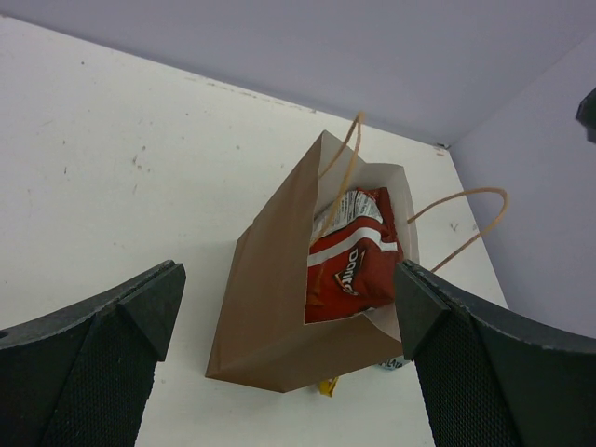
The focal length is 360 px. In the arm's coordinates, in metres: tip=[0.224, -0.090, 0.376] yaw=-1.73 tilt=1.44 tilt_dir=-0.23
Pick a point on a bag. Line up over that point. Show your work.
Bag: at (265, 348)
Where the gripper would land: (151, 401)
Gap right in the picture: about 0.066 m
Gap up in the picture: about 0.025 m
Picture right, in the arm's axes = (cos(yaw), sin(yaw)) = (cos(-1.73), sin(-1.73)) = (-0.159, -0.987)
Picture up, in the arm's axes = (-sin(yaw), cos(yaw)) = (0.987, -0.159)
Move = gap right * picture right + gap up * picture up = 0.066 * (-0.159, -0.987) + 0.025 * (0.987, -0.159) = (0.014, -0.069) m
Goal = tip + move = (0.224, -0.090) + (0.014, -0.069) = (0.238, -0.159) m
Length of the move = sqrt(0.014^2 + (-0.069)^2) = 0.070 m
Lined up before moving (within 0.02 m)? 0.070 >= 0.02, so no
